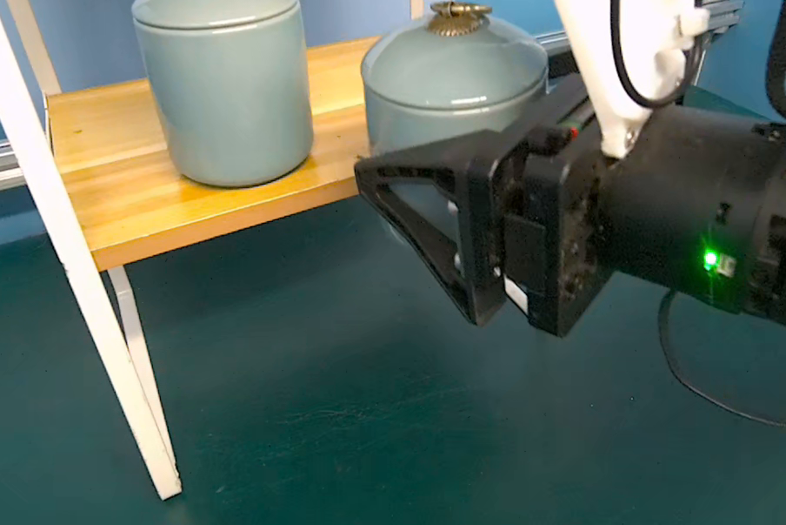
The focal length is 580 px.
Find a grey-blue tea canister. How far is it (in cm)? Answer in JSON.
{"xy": [456, 86], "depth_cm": 21.7}
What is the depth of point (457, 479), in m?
0.335
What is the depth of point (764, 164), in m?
0.156
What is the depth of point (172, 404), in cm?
37.4
